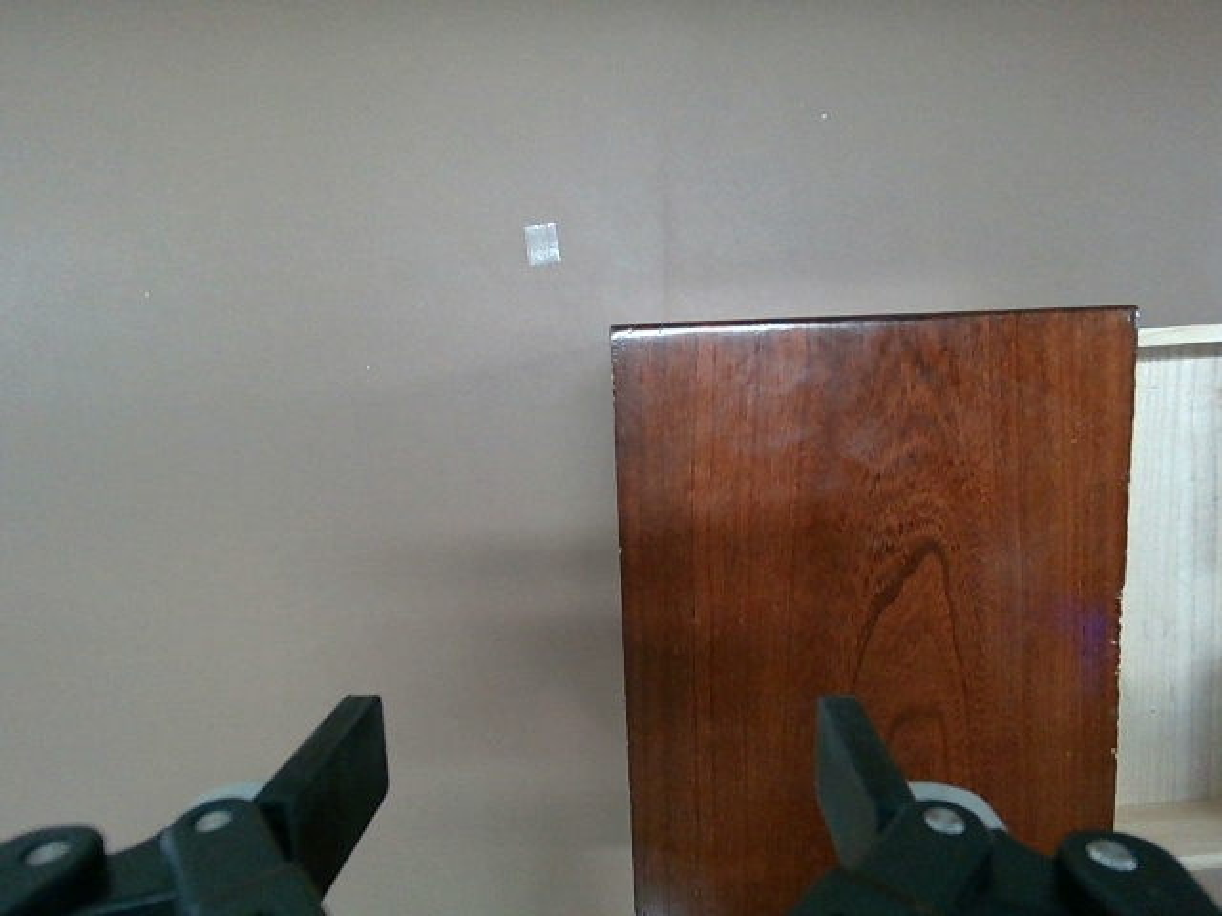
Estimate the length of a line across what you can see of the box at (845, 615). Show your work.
Physical size ≈ 25.2 cm
Edges: (624, 624), (1118, 604)
Apparent size = √((1118 − 624)² + (624 − 604)²) = 494 px
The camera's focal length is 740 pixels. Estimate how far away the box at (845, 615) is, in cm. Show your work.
Distance from the camera = focal length × physical size ÷ apparent size = 740 × 25.2 ÷ 494 = 37.7 cm
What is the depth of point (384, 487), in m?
0.59
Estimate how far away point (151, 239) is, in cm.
56.8
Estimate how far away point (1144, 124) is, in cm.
53.6
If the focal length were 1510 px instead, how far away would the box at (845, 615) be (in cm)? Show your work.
Distance from the camera = focal length × physical size ÷ apparent size = 1510 × 25.2 ÷ 494 = 77.0 cm
